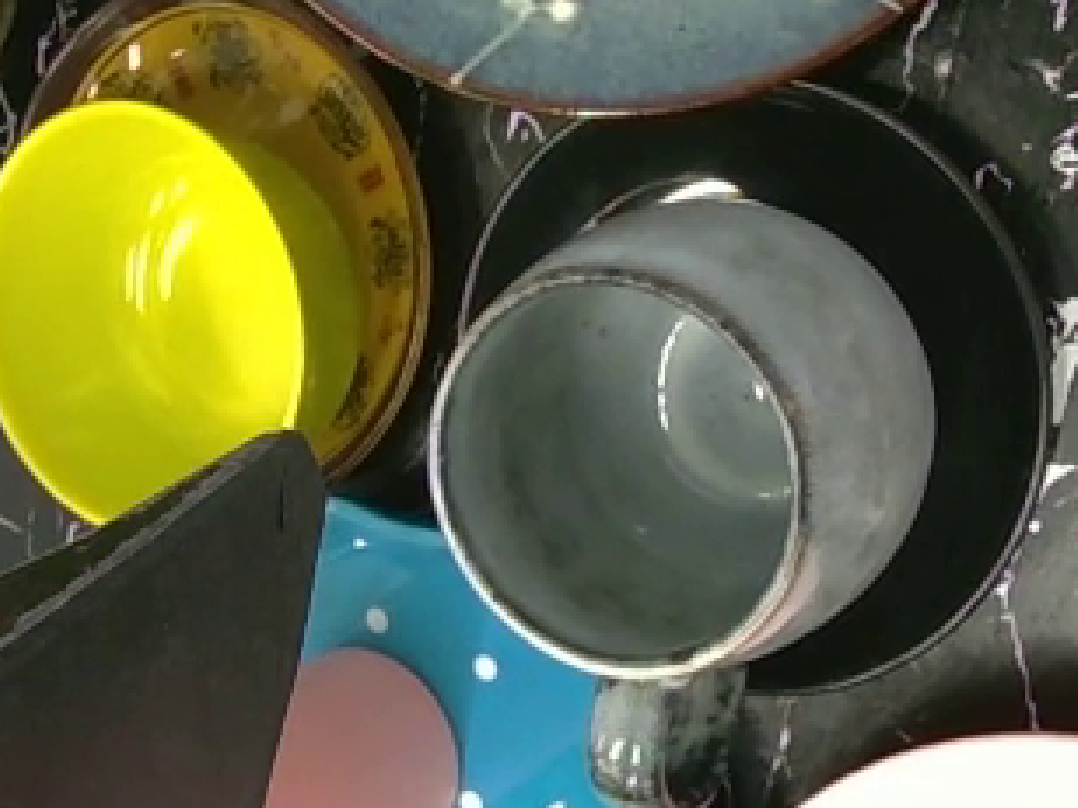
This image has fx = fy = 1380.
Should the camera swing right or left to bring the black saucer at (803, 148) toward the centre of the view? -> right
If the small yellow bowl at (166, 278) is the target, which direction of camera turn would correct the aim, left or right? -> left
